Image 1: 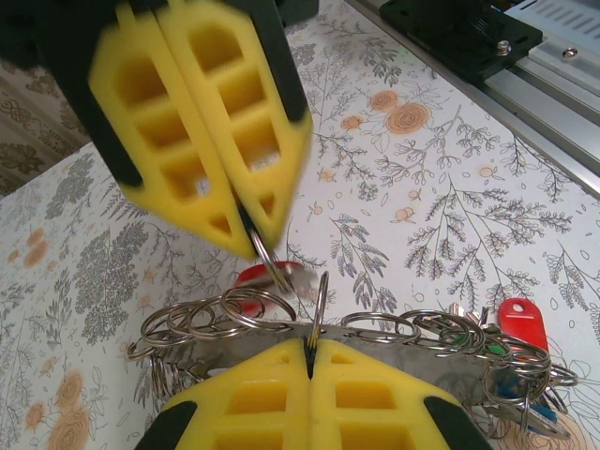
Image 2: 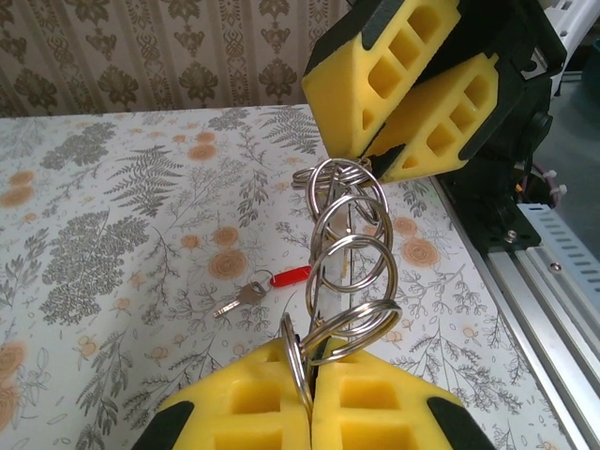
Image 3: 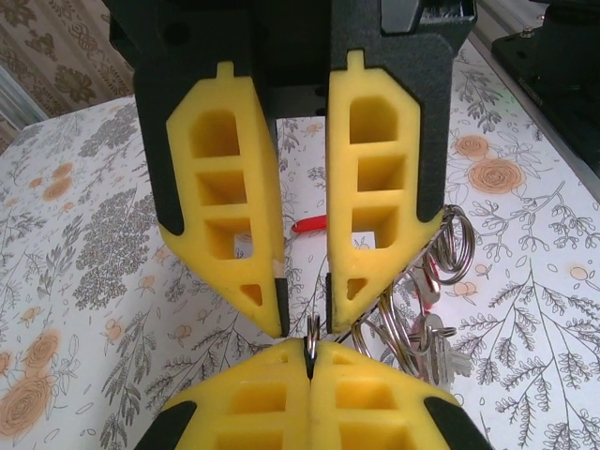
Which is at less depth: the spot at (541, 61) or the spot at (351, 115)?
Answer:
the spot at (351, 115)
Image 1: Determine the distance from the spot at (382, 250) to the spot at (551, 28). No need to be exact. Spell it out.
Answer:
ten inches
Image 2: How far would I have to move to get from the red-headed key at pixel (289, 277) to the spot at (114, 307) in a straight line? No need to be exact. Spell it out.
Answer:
seven inches
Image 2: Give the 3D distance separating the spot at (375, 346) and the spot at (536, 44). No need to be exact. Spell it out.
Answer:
ten inches
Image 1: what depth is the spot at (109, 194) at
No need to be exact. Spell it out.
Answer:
nineteen inches
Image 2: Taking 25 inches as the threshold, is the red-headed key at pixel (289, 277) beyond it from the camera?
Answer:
no
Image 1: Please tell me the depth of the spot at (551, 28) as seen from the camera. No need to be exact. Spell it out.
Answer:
thirteen inches
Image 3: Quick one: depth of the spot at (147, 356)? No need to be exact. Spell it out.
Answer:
eleven inches
